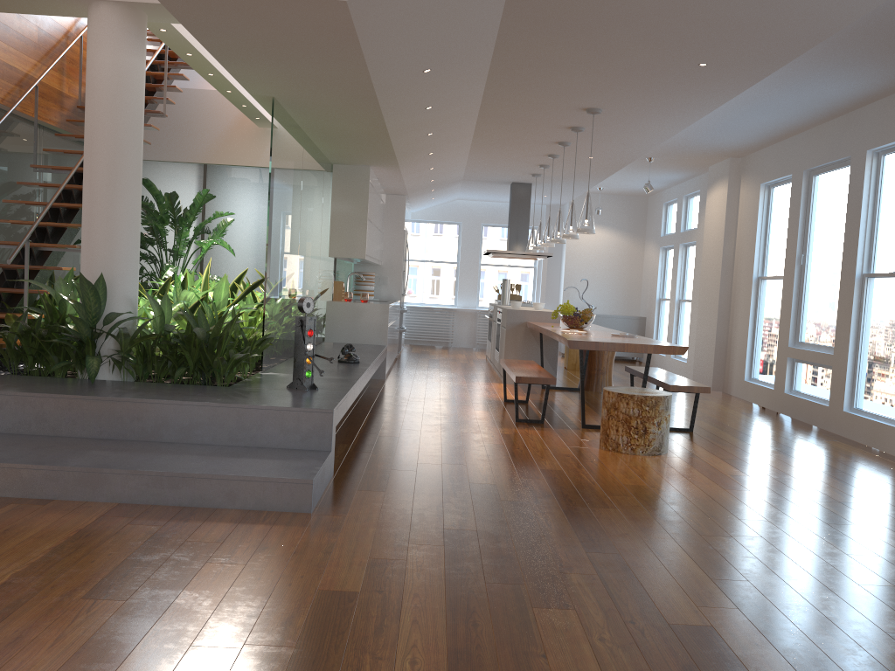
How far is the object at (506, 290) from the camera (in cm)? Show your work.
Edge pixels: (505, 278), (505, 305)
Real size ~ 37.1 cm
Apparent size = 305 - 278 = 27 px
Focal length ~ 780 px
Depth = focal length * real size / apparent size = 780 * 37.1 / 27 = 1071.8 cm
